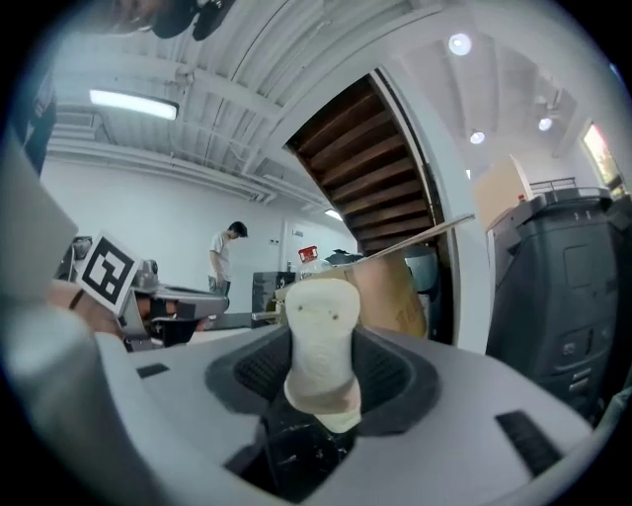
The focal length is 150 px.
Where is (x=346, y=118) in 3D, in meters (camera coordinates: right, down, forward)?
(0.270, -1.425, 1.267)

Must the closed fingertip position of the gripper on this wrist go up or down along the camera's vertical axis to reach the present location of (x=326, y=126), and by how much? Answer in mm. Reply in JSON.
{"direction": "up", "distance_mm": 1458}

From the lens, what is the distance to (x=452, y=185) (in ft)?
1.299

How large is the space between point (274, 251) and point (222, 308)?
2890 millimetres

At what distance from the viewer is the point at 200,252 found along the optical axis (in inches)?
80.27

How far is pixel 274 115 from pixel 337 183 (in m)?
1.181

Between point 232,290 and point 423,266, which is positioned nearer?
point 423,266

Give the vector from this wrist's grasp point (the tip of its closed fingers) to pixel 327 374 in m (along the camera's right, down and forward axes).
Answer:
(0.011, 0.031, -0.021)

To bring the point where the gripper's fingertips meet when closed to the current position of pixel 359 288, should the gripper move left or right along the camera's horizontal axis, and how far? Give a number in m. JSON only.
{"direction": "right", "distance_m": 0.103}

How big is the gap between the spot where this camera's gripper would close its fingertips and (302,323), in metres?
0.010

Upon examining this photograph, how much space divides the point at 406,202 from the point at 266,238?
2525mm

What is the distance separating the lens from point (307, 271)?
0.814 meters

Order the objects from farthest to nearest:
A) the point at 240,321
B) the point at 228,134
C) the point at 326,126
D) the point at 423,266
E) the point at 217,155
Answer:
the point at 217,155, the point at 228,134, the point at 326,126, the point at 423,266, the point at 240,321

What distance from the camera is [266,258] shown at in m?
2.814

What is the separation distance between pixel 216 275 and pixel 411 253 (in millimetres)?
2151

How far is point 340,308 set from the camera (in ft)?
0.323

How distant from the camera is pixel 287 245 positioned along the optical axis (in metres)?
3.188

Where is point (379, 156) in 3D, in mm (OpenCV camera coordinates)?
(667, -1075, 1460)

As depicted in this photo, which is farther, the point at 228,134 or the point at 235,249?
the point at 235,249

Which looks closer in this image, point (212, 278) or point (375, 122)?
point (375, 122)

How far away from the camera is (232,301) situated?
226.6cm

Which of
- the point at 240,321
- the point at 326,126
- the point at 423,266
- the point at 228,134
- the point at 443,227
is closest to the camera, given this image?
the point at 443,227

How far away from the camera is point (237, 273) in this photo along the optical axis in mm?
2407

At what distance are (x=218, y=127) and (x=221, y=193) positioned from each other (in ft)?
3.911

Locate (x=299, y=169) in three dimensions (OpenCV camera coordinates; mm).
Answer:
(-323, -1258, 2108)

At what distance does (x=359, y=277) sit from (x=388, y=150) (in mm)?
1647

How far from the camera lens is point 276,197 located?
3.140 m
